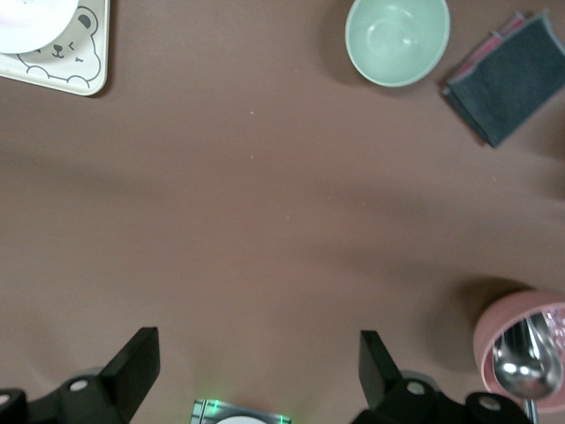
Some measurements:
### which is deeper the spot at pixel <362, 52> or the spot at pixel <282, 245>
spot at pixel <282, 245>

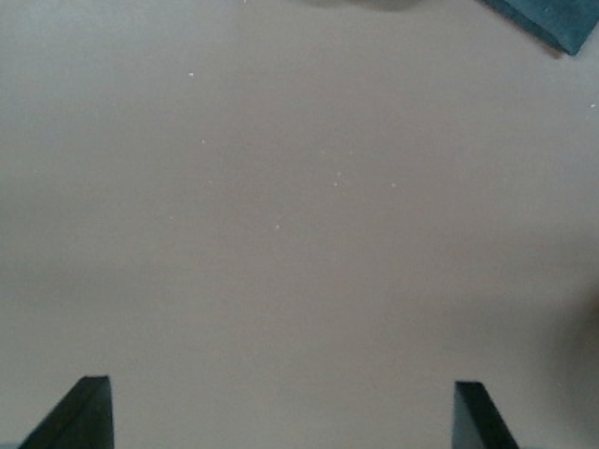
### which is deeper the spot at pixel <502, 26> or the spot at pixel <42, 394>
spot at pixel <42, 394>

